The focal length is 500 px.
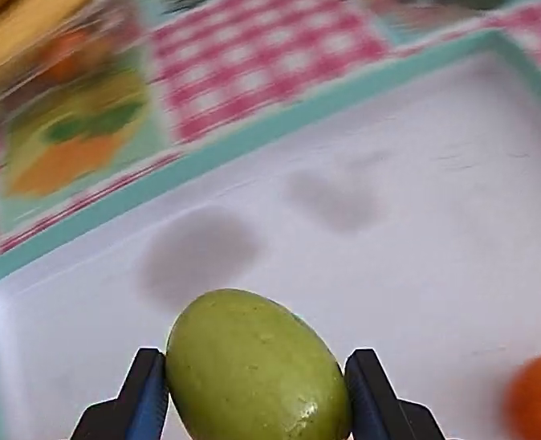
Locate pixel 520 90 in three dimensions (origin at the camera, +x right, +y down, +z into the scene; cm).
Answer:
(11.8, -6.1, 20.5)

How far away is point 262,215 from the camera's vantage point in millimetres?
220

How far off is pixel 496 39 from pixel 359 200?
0.104 m

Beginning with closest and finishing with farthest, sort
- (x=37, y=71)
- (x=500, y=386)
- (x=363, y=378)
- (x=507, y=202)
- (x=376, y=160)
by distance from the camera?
(x=363, y=378), (x=500, y=386), (x=507, y=202), (x=376, y=160), (x=37, y=71)

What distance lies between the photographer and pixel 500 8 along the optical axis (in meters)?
0.239

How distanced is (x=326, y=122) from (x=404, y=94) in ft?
0.132

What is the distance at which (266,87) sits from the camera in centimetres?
25.1

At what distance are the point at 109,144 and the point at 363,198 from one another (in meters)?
0.144

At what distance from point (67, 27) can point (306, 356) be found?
0.236m

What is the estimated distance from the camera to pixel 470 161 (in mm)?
207

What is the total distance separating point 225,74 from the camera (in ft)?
0.865

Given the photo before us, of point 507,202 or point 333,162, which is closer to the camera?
point 507,202

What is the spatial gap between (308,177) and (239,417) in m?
0.142

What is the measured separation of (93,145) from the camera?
267 mm

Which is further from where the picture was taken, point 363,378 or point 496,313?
point 496,313

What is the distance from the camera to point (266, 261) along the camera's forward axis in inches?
8.25

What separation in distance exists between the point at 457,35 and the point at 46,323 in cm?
25.7

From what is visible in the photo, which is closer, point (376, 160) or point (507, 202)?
point (507, 202)

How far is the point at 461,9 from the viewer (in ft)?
0.803

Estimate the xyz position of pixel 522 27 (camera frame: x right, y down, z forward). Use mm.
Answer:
(138, -106, 231)

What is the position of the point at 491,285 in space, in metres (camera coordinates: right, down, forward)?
(0.088, 0.025, 0.181)

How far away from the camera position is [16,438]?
0.191 meters

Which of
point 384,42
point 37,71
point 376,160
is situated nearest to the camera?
point 376,160
